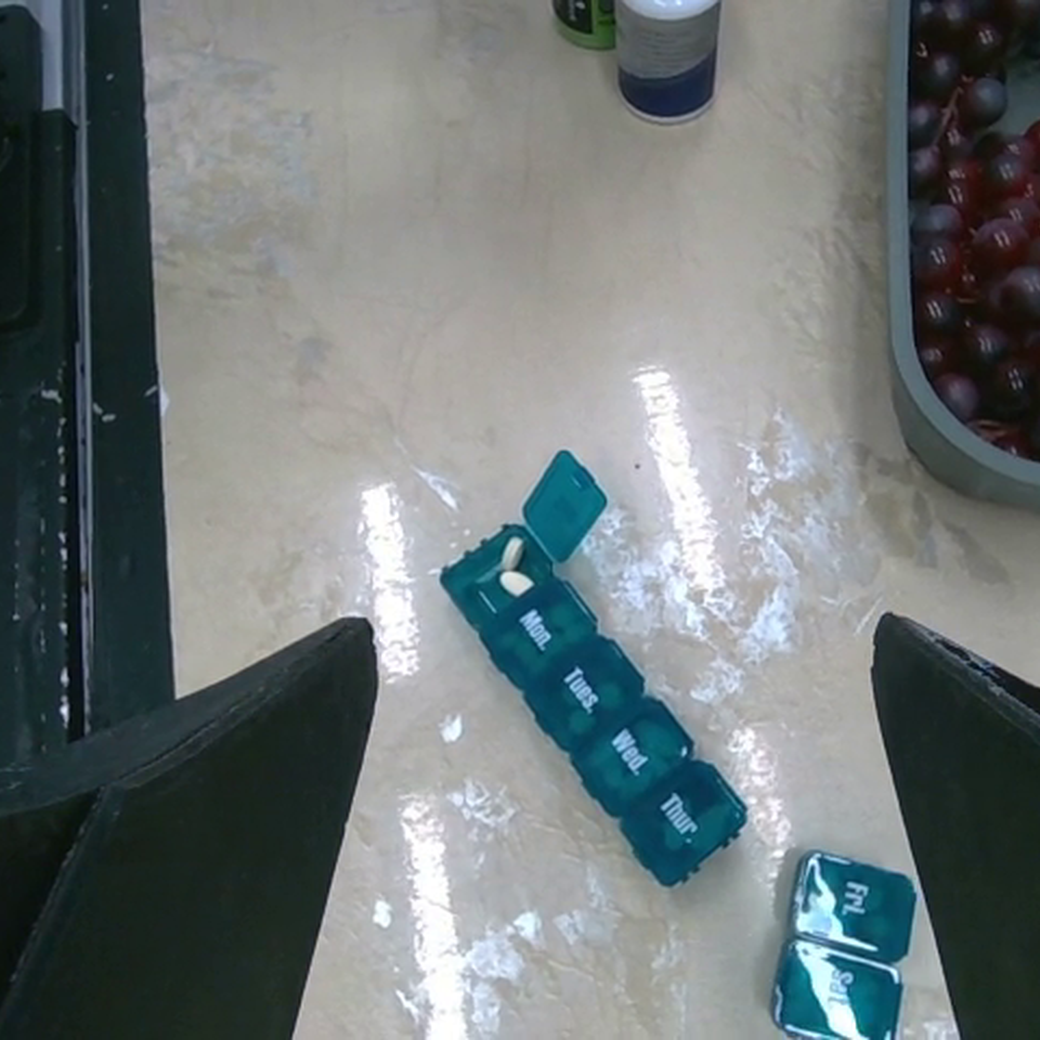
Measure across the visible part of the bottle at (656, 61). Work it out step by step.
Real size ≈ 4.6 cm
Edges: (618, 61), (716, 61)
Size in pixels = 716 - 618 = 98 px
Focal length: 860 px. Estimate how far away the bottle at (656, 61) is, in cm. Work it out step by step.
Distance = focal length * real size / size in pixels = 860 * 4.6 / 98 = 40.4 cm
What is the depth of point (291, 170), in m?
0.421
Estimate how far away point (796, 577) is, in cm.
34.6
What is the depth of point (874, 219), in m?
0.401
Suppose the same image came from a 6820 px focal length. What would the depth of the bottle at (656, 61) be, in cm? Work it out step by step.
Distance = focal length * real size / size in pixels = 6820 * 4.6 / 98 = 320.1 cm
